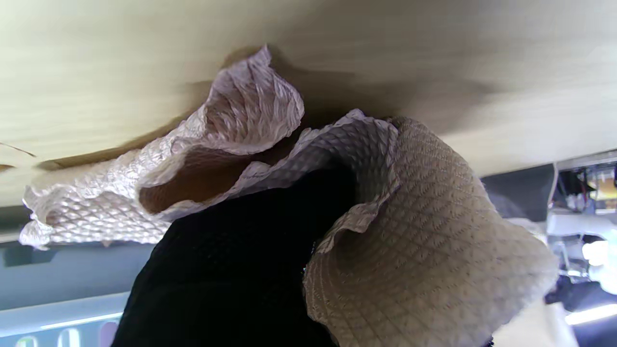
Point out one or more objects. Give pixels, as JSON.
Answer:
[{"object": "black glove", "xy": [231, 279]}, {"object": "cloth", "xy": [409, 231]}]

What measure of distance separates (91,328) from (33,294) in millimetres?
35

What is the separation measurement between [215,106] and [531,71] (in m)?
0.090

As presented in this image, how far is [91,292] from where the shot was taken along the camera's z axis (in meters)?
0.145

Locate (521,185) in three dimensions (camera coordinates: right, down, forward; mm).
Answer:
(438, 13, 516)

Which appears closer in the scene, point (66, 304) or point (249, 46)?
point (249, 46)

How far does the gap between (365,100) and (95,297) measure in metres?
0.168

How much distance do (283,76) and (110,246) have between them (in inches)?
6.59

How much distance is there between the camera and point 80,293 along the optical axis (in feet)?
0.471

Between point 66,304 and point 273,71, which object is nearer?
point 273,71

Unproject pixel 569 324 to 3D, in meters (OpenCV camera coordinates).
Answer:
(0.505, 0.273, 0.484)

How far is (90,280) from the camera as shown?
0.149 meters

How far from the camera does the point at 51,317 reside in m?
0.132

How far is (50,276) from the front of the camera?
14.6 centimetres

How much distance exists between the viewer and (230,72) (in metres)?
0.053

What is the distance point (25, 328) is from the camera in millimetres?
129

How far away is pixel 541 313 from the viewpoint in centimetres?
48.9
